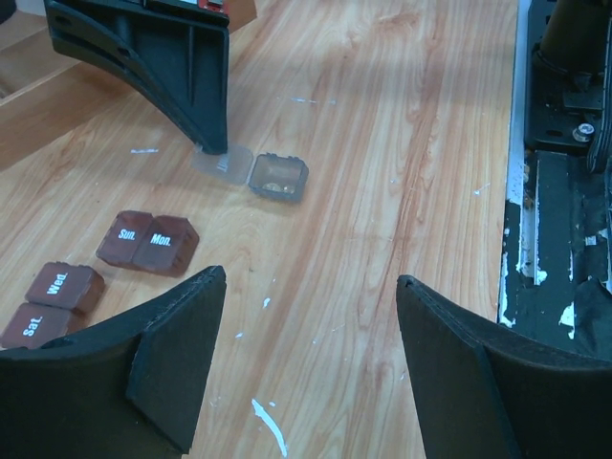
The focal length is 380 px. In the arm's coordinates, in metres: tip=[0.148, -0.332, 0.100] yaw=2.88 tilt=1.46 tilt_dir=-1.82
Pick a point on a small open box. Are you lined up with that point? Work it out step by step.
Small open box: at (278, 178)
Going straight down, the gripper lands at: (331, 344)
Gap right in the image ≈ -0.035 m
Gap up in the image ≈ 0.114 m
Image right, in the arm's axes = (cos(yaw), sin(yaw)) = (cos(2.88), sin(2.88)) = (-0.966, 0.259)
Image up, in the arm's axes = (-sin(yaw), cos(yaw)) = (-0.259, -0.966)
Move = gap right × image right + gap up × image up = -0.035 × (-0.966, 0.259) + 0.114 × (-0.259, -0.966) = (0.004, -0.119) m
Goal = tip + move = (0.148, -0.332) + (0.004, -0.119) = (0.152, -0.451) m
Length of the move = √(0.004² + (-0.119)²) = 0.119 m
Lined up (within 0.02 m)? 0.119 ≥ 0.02, so no
